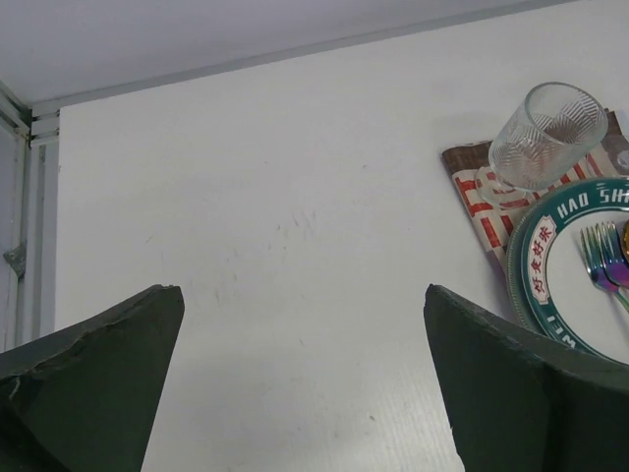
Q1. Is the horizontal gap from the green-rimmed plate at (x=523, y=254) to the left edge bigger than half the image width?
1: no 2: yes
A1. 2

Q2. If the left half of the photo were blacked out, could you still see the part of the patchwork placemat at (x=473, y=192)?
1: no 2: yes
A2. 2

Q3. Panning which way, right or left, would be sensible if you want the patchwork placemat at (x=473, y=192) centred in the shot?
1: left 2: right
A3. 2

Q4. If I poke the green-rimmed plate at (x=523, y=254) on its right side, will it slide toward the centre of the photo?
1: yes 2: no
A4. 1

